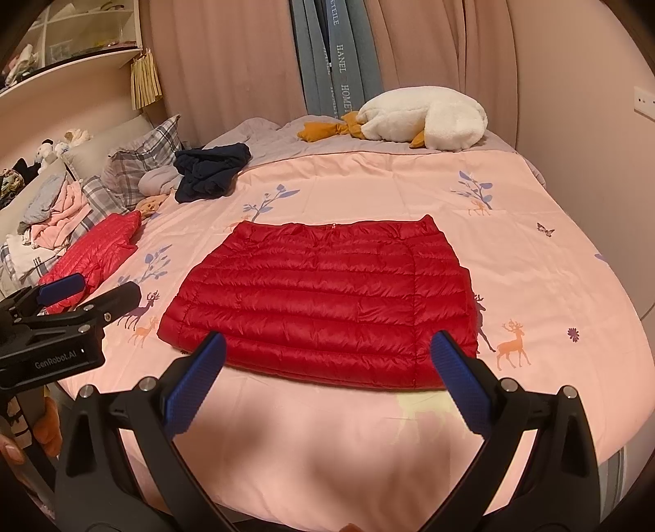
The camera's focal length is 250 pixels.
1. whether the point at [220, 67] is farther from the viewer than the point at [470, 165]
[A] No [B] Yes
B
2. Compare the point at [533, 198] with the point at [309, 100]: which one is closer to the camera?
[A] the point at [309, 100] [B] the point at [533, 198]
B
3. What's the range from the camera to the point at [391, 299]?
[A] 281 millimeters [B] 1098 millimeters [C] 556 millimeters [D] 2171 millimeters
A
